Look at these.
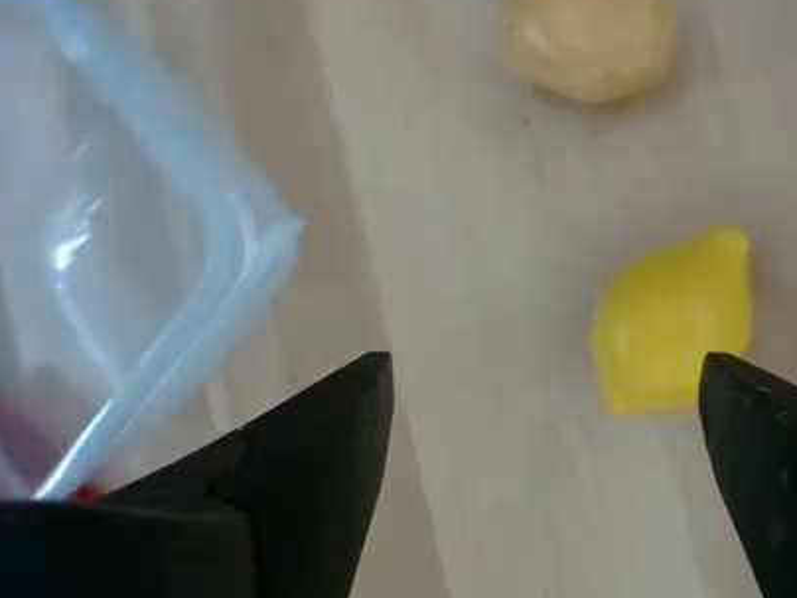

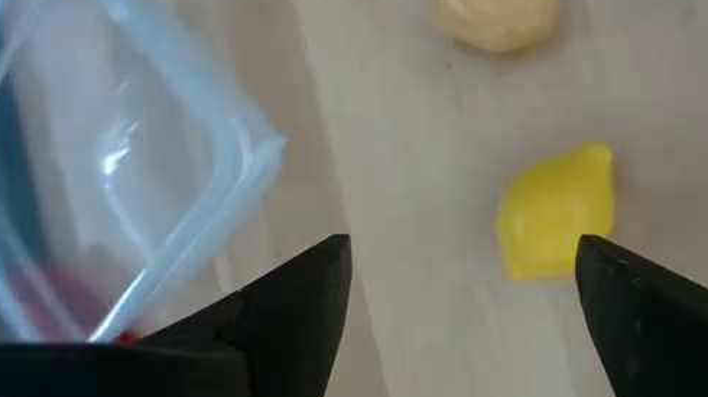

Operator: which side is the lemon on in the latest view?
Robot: right
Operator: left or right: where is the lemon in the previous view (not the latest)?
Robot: right
